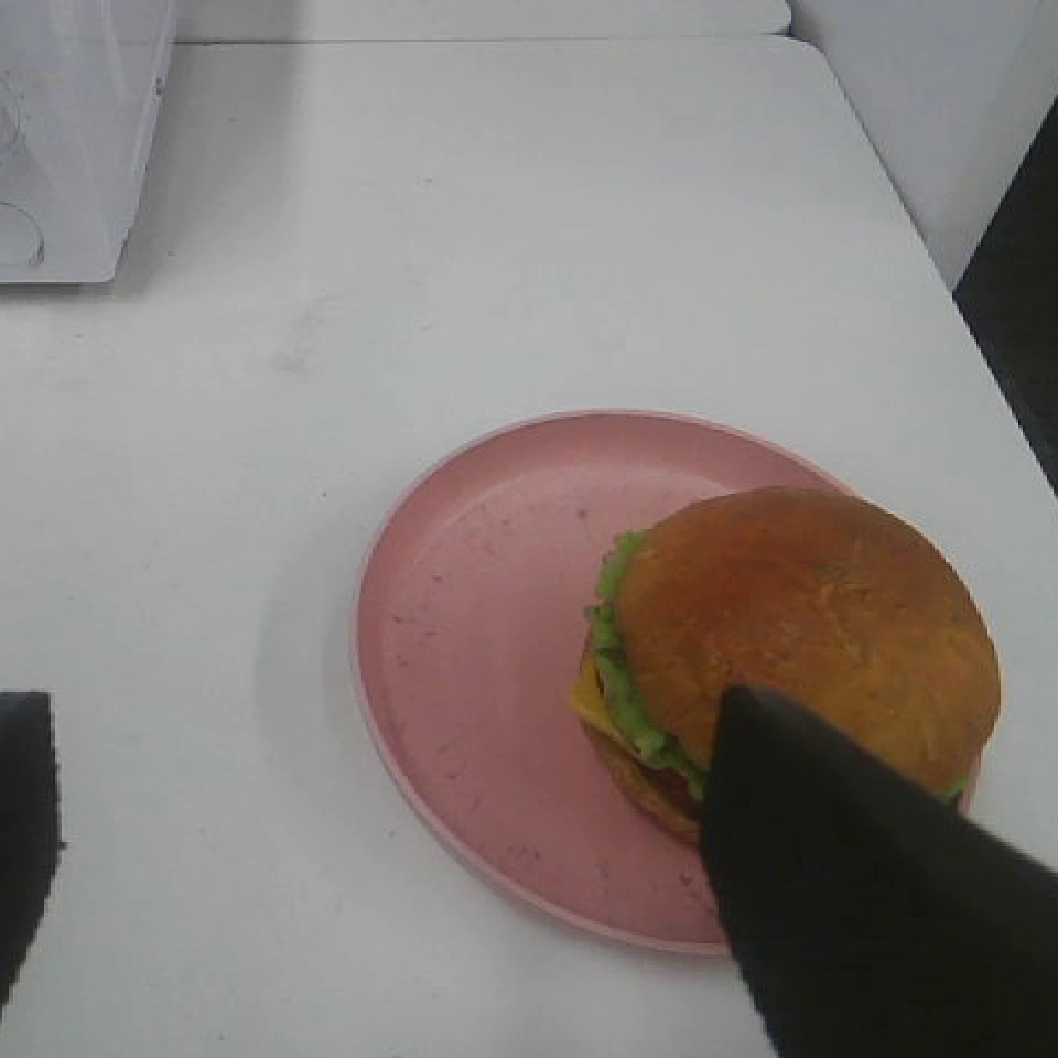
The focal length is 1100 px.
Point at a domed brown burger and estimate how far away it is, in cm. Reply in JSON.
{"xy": [787, 642], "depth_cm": 29.9}
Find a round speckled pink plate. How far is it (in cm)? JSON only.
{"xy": [481, 642], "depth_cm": 39.8}
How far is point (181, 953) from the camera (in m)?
0.337
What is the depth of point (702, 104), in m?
0.635
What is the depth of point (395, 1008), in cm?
32.6
